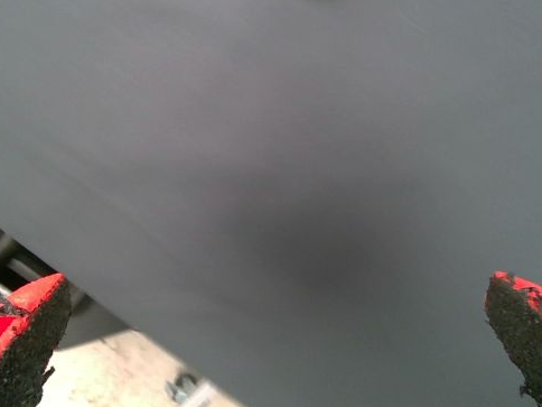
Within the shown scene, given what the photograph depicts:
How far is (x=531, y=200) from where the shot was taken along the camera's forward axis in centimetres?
28.7

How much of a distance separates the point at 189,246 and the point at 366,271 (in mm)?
120

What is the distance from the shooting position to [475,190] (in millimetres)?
281

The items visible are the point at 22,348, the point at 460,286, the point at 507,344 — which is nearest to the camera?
the point at 22,348

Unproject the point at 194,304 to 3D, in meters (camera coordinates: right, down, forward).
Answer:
(-0.053, 0.069, 0.298)

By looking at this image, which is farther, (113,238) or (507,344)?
(113,238)

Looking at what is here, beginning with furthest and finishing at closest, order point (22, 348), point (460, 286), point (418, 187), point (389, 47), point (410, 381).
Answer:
point (410, 381)
point (460, 286)
point (418, 187)
point (389, 47)
point (22, 348)

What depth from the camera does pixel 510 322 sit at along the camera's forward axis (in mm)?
95

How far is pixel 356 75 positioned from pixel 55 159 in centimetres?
18.8

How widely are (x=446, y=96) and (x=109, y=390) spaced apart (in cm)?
152.4

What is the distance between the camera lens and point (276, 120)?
25.9 cm

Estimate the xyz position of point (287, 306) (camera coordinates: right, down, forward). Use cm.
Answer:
(1.1, 7.0, 30.3)

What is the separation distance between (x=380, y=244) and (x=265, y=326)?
0.318ft

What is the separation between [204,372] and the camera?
12.48 inches

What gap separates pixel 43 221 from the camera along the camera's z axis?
265mm

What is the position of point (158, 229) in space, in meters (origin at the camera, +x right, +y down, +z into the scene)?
(-0.074, 0.017, 0.278)

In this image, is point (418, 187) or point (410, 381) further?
point (410, 381)

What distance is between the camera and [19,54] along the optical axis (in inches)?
8.91

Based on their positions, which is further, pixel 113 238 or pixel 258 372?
pixel 258 372

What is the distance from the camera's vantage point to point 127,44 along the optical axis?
0.23 metres

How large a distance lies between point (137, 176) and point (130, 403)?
144.3 cm

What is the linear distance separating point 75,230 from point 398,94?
21.8cm

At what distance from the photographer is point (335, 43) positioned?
247 millimetres
